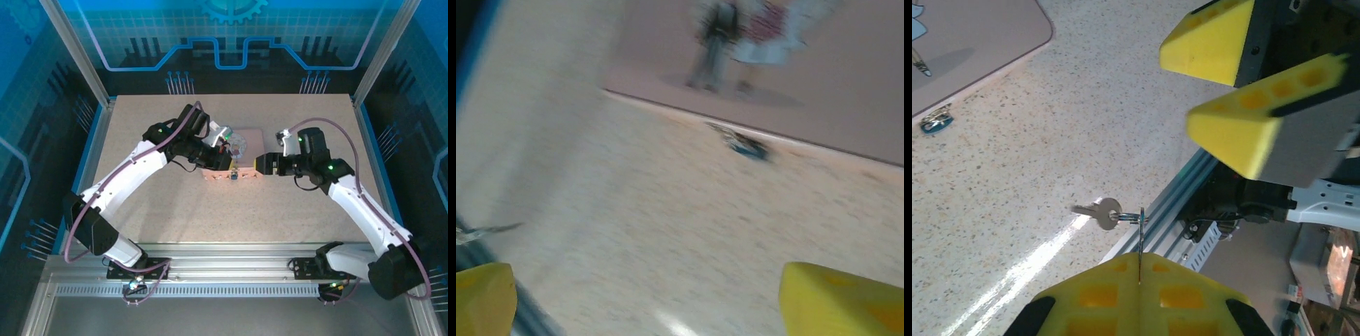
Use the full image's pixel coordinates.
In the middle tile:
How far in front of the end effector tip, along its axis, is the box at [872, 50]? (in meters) 0.127
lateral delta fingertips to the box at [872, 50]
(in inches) 4.6 right
